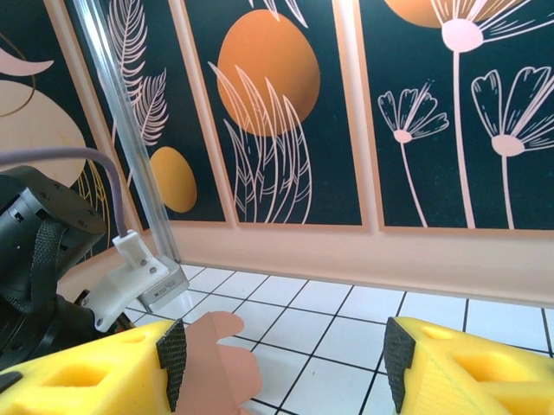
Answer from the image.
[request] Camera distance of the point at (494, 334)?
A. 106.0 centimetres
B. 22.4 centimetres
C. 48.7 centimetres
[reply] C
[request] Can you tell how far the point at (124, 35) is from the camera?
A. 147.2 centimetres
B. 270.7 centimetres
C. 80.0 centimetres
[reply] C
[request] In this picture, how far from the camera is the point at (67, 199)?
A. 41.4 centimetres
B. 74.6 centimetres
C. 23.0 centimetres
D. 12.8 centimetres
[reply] C
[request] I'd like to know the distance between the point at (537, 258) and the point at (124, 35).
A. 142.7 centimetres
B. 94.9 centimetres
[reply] B
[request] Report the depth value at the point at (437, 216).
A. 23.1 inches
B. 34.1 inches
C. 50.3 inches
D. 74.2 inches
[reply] A
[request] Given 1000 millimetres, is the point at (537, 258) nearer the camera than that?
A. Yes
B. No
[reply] A
